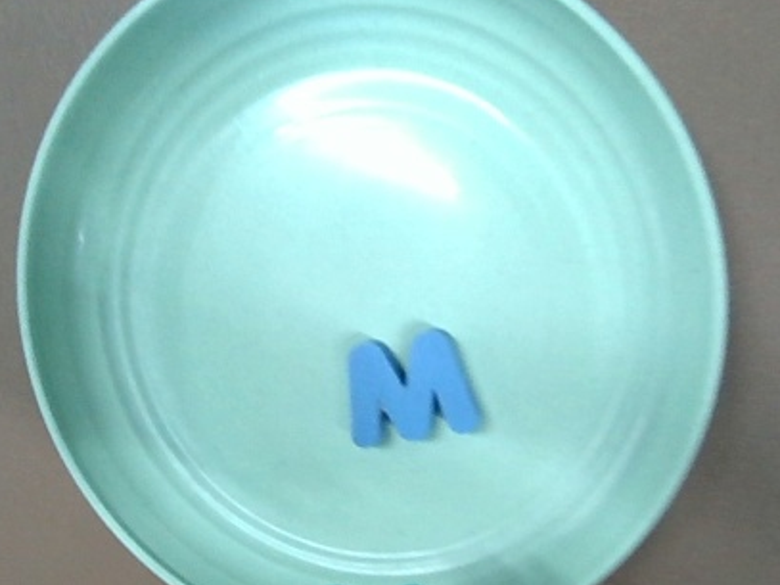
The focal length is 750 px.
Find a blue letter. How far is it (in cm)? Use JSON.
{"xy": [435, 388], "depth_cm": 21.6}
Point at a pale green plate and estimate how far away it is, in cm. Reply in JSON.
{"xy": [359, 129], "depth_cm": 21.2}
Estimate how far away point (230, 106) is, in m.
0.215
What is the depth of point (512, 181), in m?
0.206
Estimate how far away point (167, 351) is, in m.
0.236
